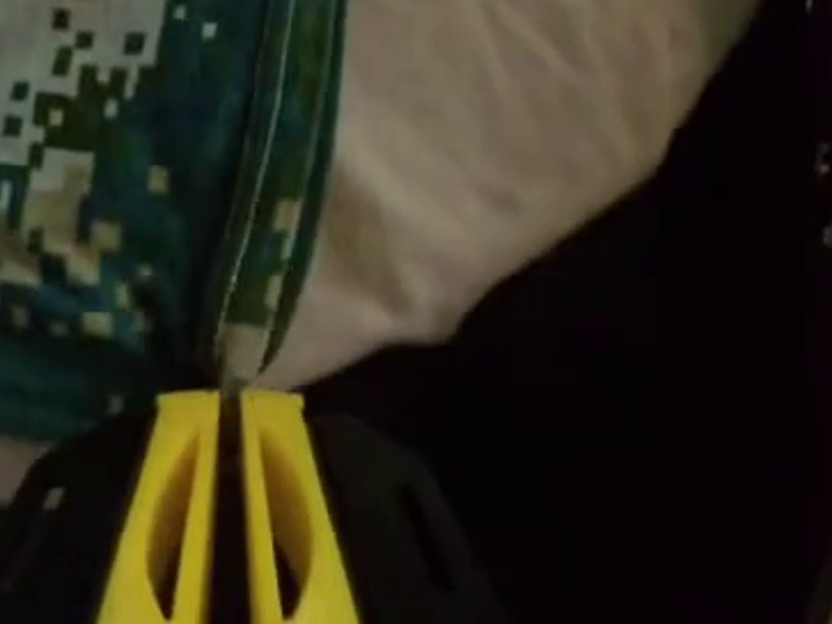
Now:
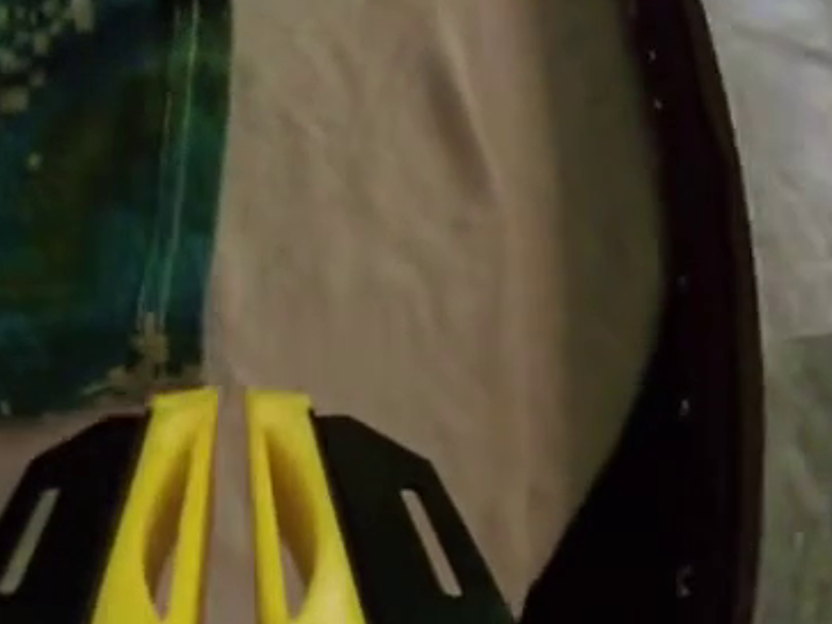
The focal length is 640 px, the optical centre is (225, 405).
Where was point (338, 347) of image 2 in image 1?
out of view
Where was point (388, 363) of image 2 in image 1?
out of view
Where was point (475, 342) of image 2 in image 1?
out of view
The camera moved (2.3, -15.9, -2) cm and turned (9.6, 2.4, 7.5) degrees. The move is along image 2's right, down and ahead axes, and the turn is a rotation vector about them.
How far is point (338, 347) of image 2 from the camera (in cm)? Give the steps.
Match in image 1: out of view, so can't triangulate
Estimated depth ≈ 23.0 cm
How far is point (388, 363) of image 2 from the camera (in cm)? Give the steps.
Match in image 1: out of view, so can't triangulate
Estimated depth ≈ 23.0 cm
